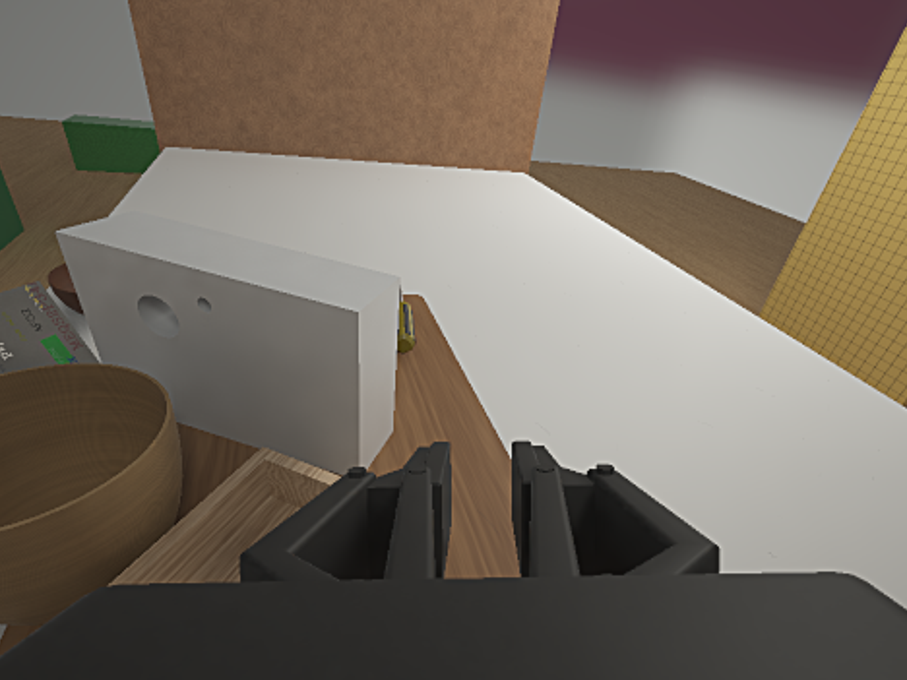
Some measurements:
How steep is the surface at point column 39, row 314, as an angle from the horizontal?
61 deg.
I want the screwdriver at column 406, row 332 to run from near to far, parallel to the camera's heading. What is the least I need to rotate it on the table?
11 deg.
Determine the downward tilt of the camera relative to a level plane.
31 deg.
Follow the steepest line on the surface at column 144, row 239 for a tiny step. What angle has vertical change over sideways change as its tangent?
0 deg.
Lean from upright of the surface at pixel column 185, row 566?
1 deg.
